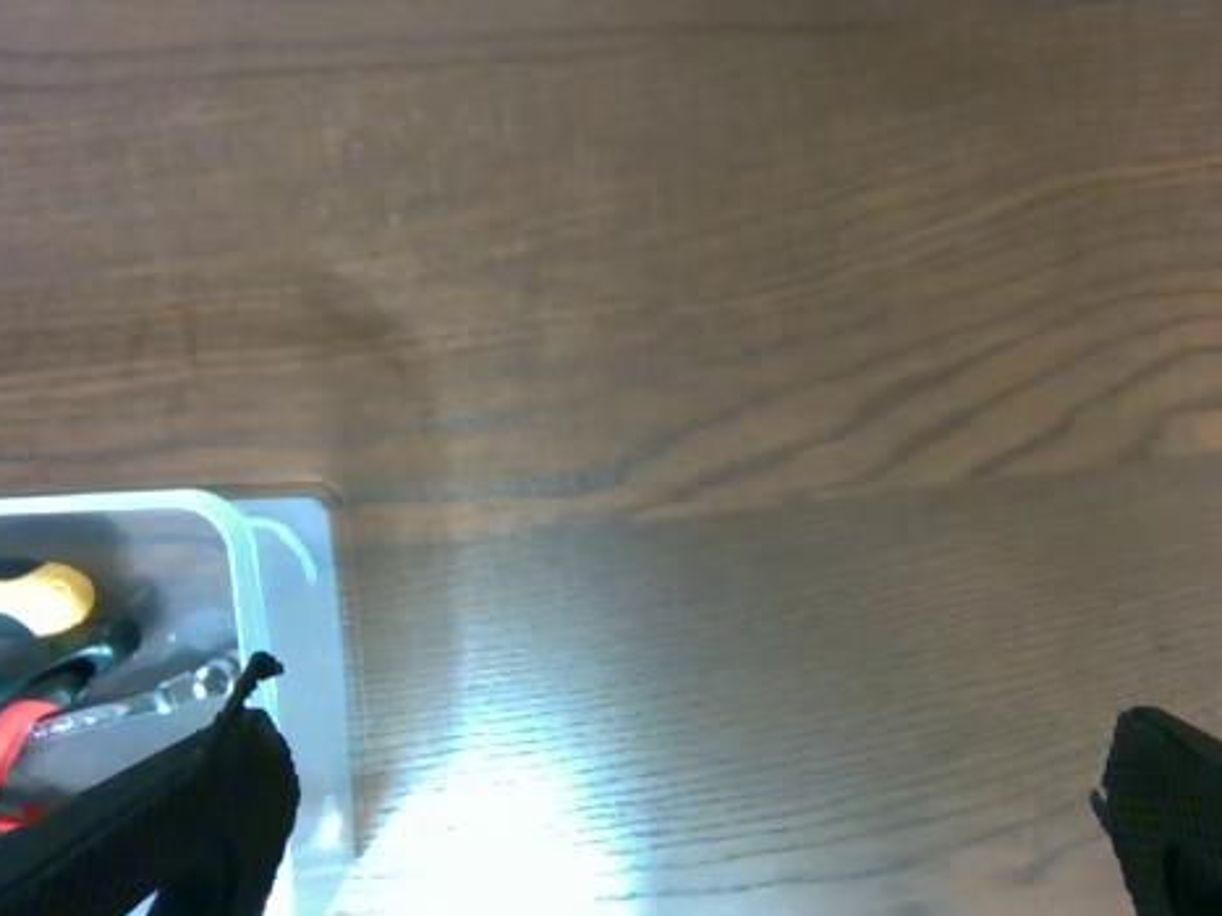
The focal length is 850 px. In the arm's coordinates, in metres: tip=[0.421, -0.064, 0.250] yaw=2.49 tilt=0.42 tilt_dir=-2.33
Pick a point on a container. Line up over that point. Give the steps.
Container: at (218, 566)
Spot straight below the gripper: (662, 544)
Offset right in the picture: about -0.183 m
Offset up in the picture: about -0.011 m
Picture right, in the arm's axes = (cos(yaw), sin(yaw)) = (cos(2.49), sin(2.49)) = (-0.795, 0.606)
Picture up, in the arm's axes = (-sin(yaw), cos(yaw)) = (-0.606, -0.795)
Move = offset right * picture right + offset up * picture up = -0.183 * (-0.795, 0.606) + (-0.011) * (-0.606, -0.795) = (0.152, -0.102) m
Goal = tip + move = (0.421, -0.064) + (0.152, -0.102) = (0.573, -0.166) m
Length of the move = sqrt(0.152^2 + (-0.102)^2) = 0.183 m
Lined up before moving (within 0.02 m)? 0.183 >= 0.02, so no
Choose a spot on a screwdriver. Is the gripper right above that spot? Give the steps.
Screwdriver: at (9, 600)
Spot straight below the gripper: (662, 544)
Offset right in the picture: about -0.247 m
Offset up in the picture: about -0.021 m
Picture right, in the arm's axes = (cos(yaw), sin(yaw)) = (cos(2.49), sin(2.49)) = (-0.795, 0.606)
Picture up, in the arm's axes = (-sin(yaw), cos(yaw)) = (-0.606, -0.795)
Move = offset right * picture right + offset up * picture up = -0.247 * (-0.795, 0.606) + (-0.021) * (-0.606, -0.795) = (0.209, -0.133) m
Goal = tip + move = (0.421, -0.064) + (0.209, -0.133) = (0.630, -0.197) m
Length of the move = sqrt(0.209^2 + (-0.133)^2) = 0.248 m
Lined up (within 0.02 m)? 0.248 >= 0.02, so no
